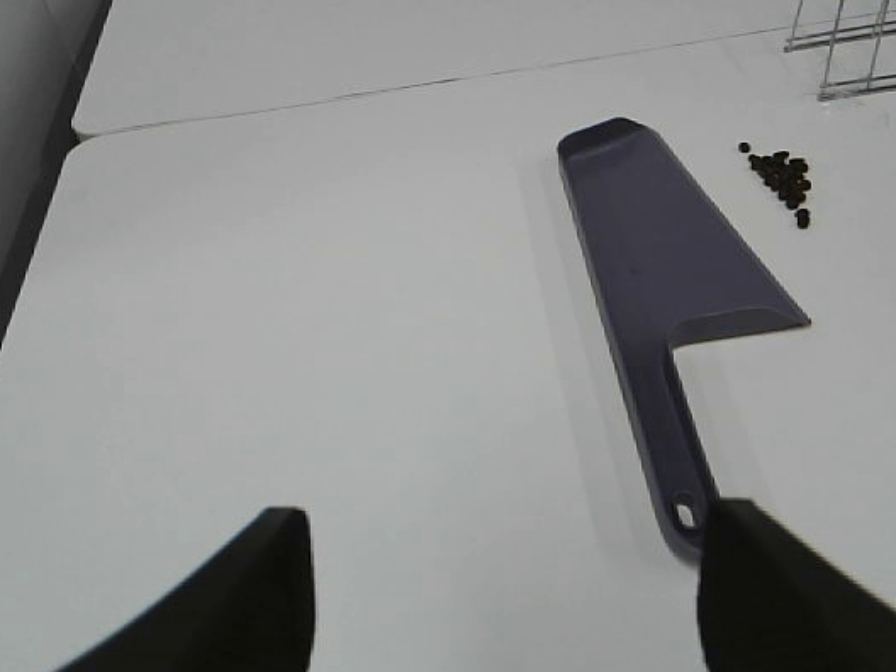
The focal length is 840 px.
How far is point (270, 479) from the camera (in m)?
0.42
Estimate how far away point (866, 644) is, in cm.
8.0
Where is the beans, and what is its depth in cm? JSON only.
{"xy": [783, 177], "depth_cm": 53.1}
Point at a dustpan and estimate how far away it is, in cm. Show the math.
Pixel: (666, 279)
Edge pixels: (611, 352), (793, 302)
Size in the image = sqrt((793 - 611)^2 + (352 - 302)^2) = 189 px
Physical size: about 10.6 cm
Depth = focal length * physical size / size in the image = 840 * 10.6 / 189 = 47.1 cm
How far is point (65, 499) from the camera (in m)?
0.42
